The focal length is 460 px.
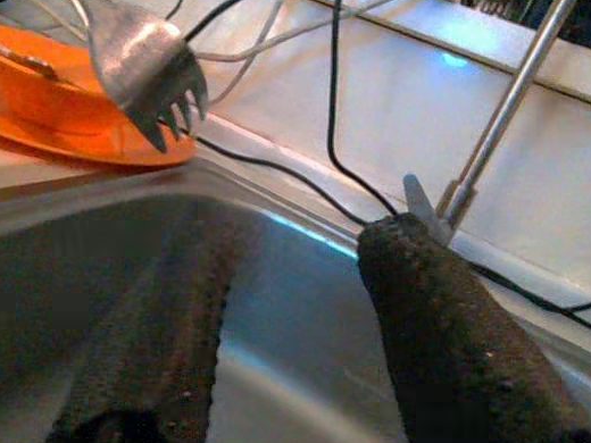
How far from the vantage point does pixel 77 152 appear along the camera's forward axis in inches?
13.75

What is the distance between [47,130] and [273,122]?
0.786ft

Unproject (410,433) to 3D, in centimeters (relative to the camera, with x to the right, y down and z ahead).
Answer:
(1.9, 3.4, 7.6)

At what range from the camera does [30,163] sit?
1.047ft

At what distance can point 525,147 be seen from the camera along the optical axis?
44.6 centimetres

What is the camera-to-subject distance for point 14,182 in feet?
0.951

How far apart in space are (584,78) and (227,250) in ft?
1.407

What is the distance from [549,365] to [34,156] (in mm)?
359

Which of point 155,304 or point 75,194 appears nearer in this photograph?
point 155,304

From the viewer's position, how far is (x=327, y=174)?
50.3 cm

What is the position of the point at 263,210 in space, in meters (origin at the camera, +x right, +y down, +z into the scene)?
(-0.031, -0.010, 0.431)

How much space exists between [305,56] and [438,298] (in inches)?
17.76

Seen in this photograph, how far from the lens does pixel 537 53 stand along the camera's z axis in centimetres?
37.1

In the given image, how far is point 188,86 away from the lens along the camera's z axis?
29.1cm

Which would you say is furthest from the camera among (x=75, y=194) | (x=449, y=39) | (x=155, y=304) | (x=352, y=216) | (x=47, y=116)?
(x=352, y=216)

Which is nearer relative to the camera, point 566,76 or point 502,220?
point 566,76

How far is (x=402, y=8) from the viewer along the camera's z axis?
42.8 centimetres

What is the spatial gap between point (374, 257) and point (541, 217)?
43.0 centimetres

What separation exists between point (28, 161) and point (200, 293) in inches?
12.35

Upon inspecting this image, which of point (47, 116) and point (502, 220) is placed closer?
point (47, 116)

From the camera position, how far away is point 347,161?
1.661ft

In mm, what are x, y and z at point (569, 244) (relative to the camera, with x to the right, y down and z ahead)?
(267, 22, 457)

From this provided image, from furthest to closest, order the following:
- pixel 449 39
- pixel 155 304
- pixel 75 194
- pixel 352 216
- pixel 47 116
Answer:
pixel 352 216
pixel 449 39
pixel 47 116
pixel 75 194
pixel 155 304
